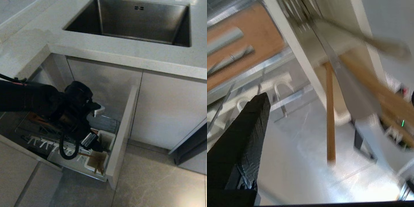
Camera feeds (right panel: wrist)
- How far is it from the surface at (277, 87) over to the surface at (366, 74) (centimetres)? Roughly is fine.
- 15 cm
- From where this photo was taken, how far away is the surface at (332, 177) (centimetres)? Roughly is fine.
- 115 cm
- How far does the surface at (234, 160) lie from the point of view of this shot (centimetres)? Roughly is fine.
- 7 cm
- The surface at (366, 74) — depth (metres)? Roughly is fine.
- 0.22 m
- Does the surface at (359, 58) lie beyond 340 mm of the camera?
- Nope
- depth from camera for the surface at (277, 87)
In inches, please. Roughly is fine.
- 12 in
